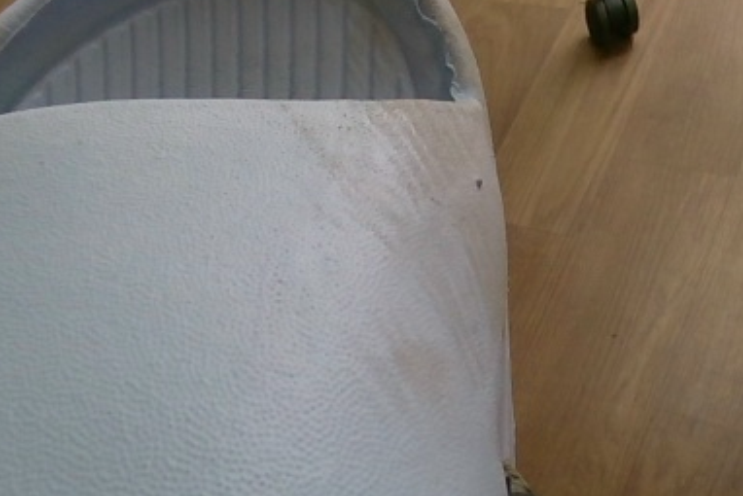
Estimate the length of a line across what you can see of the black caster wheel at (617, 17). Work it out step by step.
Real size ≈ 4.5 cm
Opposite edges: (589, 25), (636, 13)
Size in the image = sqrt((636 - 589)^2 + (25 - 13)^2) = 49 px
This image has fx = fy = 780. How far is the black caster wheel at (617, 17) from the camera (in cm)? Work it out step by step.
Depth = focal length * real size / size in the image = 780 * 4.5 / 49 = 71.6 cm
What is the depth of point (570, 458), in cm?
57.5
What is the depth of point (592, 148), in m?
0.71
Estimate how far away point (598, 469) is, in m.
0.57
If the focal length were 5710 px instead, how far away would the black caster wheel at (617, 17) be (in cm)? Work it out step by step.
Depth = focal length * real size / size in the image = 5710 * 4.5 / 49 = 524.4 cm
